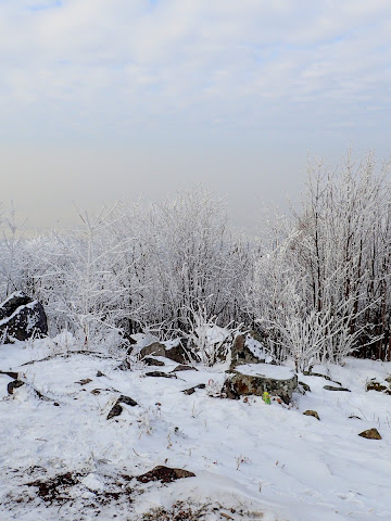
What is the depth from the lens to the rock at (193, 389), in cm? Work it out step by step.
Edges: (183, 393), (205, 384)
Real span across the line of sight: about 32.2 cm
Apparent span = sqrt((205 - 183)^2 + (393 - 384)^2) = 24 px
Focal length: about 450 px
Depth = focal length * real span / apparent span = 450 * 32.2 / 24 = 603.8 cm
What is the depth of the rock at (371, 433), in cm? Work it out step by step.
Edges: (357, 434), (381, 436)
Real span across the line of sight: about 26.2 cm
Apparent span = sqrt((381 - 357)^2 + (436 - 434)^2) = 24 px
Depth = focal length * real span / apparent span = 450 * 26.2 / 24 = 491.2 cm
